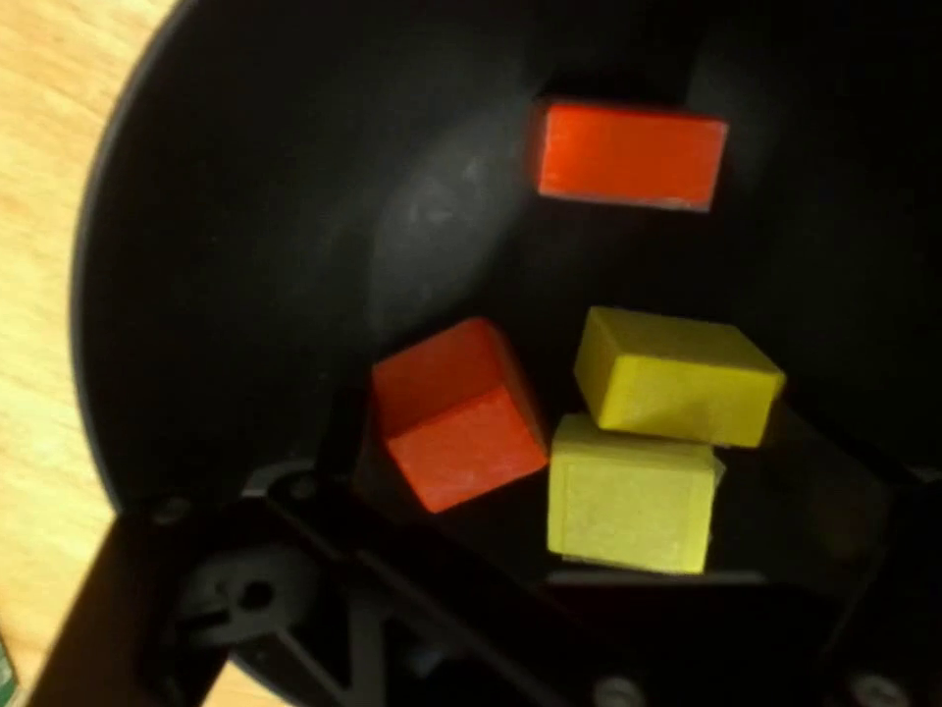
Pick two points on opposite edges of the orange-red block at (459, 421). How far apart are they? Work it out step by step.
Physical size ≈ 3.6 cm
Endpoints: (425, 341), (488, 490)
Apparent size = sqrt((488 - 425)^2 + (490 - 341)^2) = 162 px
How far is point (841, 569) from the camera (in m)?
0.151
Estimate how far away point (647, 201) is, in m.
0.134
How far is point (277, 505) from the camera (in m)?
0.110
